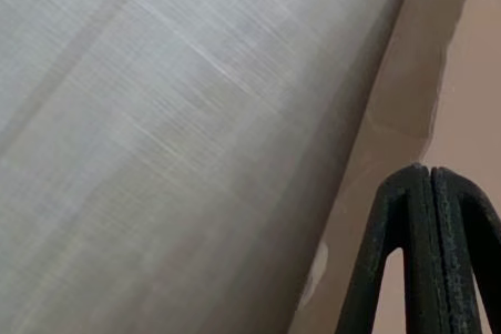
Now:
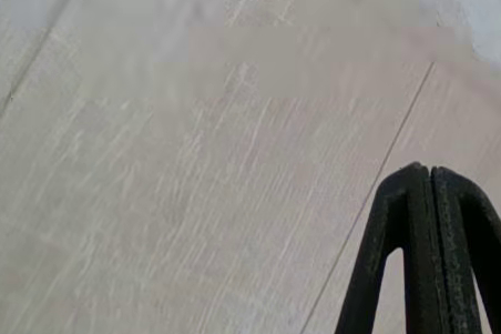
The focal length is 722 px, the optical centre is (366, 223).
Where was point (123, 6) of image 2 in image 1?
out of view
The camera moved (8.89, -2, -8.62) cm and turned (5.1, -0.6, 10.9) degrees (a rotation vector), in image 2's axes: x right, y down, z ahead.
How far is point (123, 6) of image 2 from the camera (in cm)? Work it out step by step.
Same point in image 1: out of view, so can't triangulate
Estimated depth ≈ 30.5 cm
